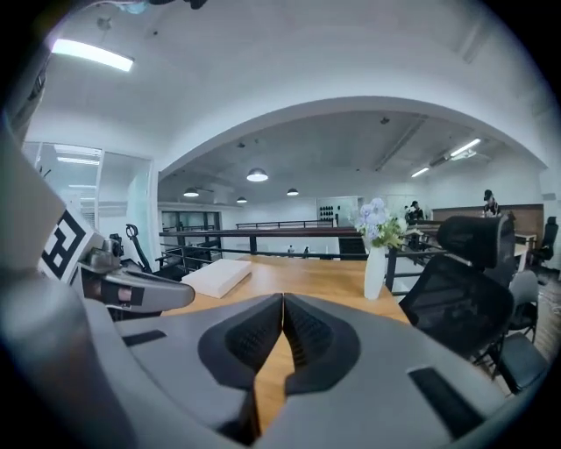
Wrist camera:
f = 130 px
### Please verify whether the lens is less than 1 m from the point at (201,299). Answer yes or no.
yes

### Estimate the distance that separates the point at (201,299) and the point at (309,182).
about 6.30 m

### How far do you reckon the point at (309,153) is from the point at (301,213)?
about 3.23 m

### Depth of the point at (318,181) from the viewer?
about 5.90 m

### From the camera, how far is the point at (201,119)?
about 1.48 m

